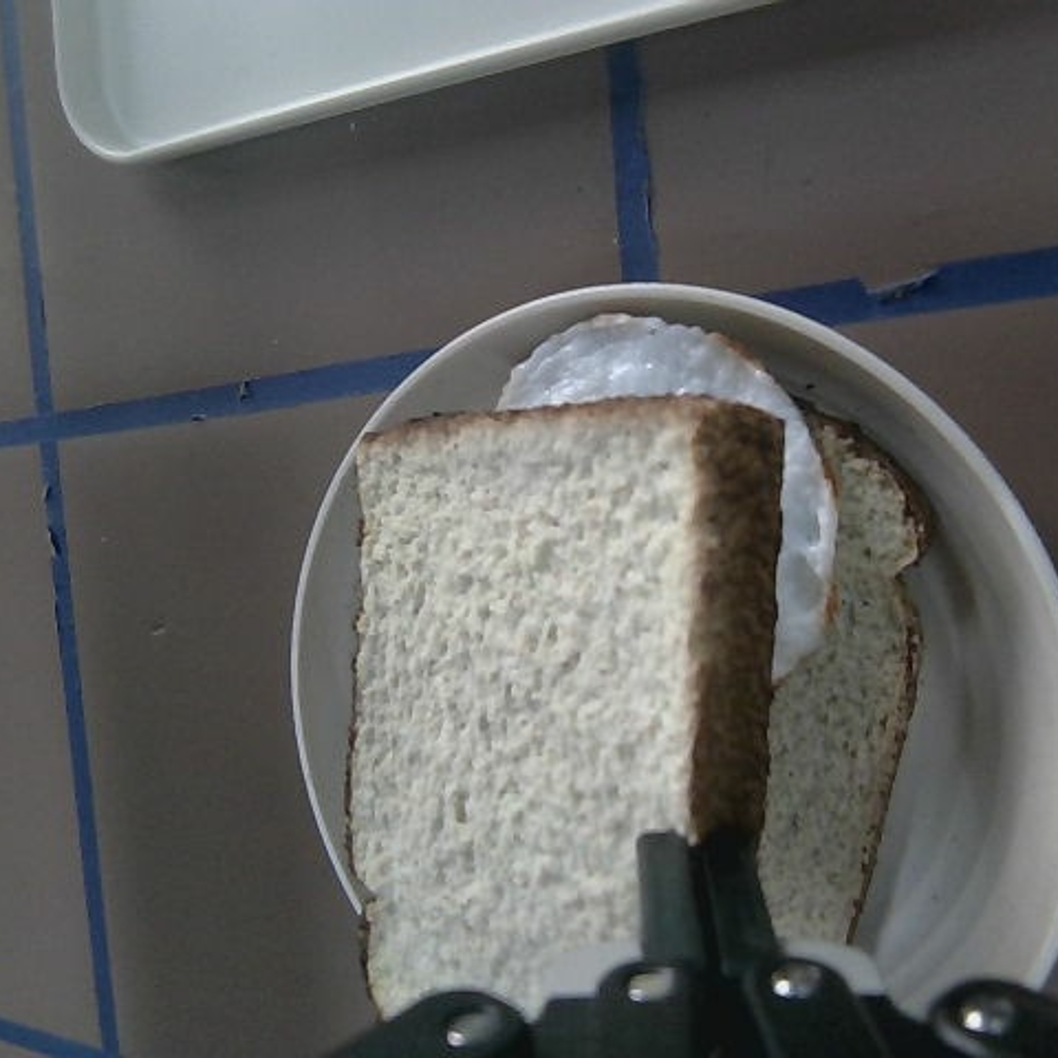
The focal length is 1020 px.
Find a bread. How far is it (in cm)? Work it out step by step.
Location: (565, 622)
Opposite edges: (556, 951), (571, 407)
Size in pixels = √((571 - 556)² + (951 - 407)²) = 544 px
True size ≈ 8.9 cm
Depth = focal length × true size / size in pixels = 1020 × 8.9 / 544 = 16.7 cm
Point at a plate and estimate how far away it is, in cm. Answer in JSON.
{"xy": [988, 843], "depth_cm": 21.1}
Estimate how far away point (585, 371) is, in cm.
22.8
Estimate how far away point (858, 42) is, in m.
0.221
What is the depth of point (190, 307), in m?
0.325
